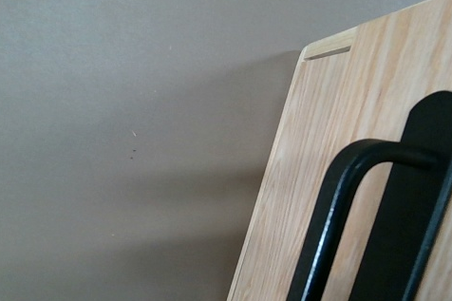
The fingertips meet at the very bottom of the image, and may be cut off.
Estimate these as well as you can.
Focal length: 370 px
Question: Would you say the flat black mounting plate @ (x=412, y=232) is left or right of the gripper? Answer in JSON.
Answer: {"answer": "right"}

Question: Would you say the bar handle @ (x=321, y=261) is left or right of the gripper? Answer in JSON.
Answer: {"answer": "right"}

